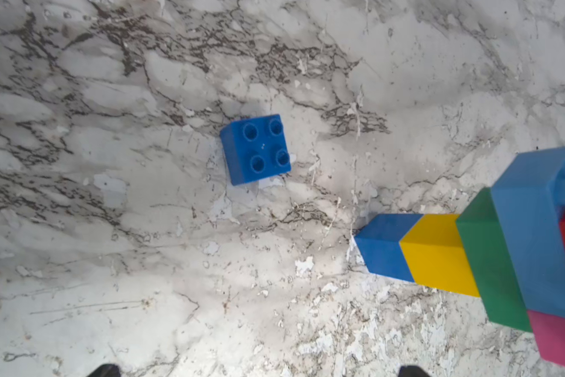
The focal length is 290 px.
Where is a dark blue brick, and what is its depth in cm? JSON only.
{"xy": [254, 143], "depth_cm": 16.0}
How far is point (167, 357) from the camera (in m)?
0.158
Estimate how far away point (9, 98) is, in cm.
12.8
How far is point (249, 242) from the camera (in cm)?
18.0
